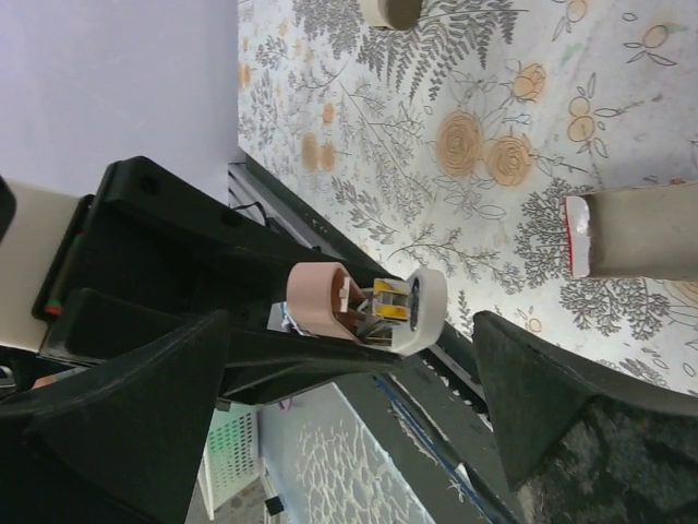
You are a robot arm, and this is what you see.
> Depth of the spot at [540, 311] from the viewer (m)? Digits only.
0.227
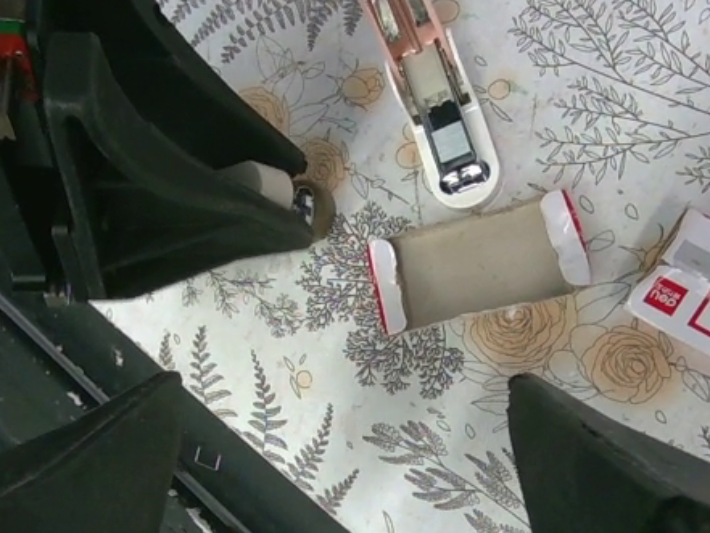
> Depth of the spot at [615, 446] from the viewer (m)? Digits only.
0.095
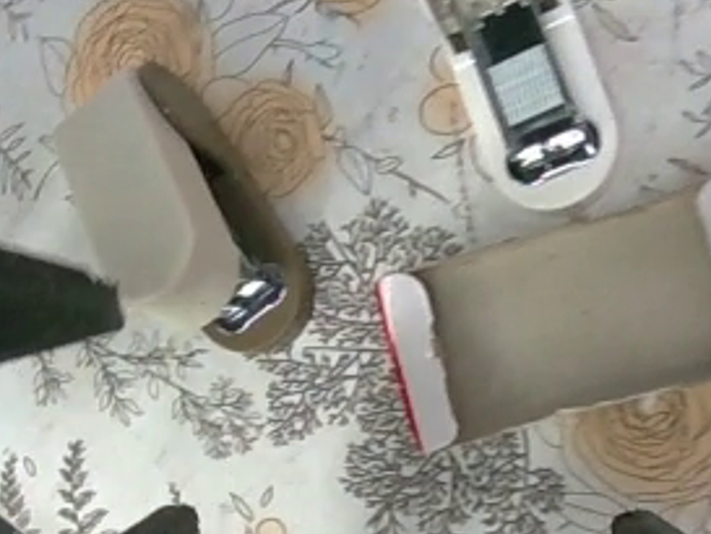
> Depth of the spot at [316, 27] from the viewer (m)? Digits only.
0.240
